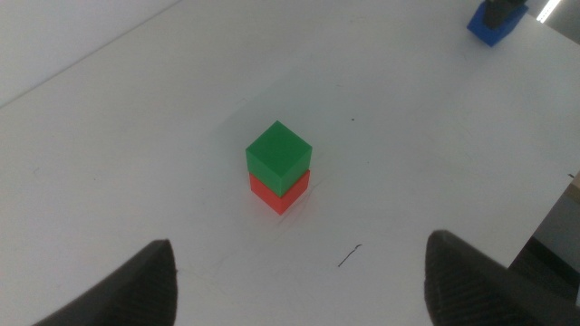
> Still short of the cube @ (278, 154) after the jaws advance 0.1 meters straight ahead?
Yes
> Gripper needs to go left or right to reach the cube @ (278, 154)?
Left
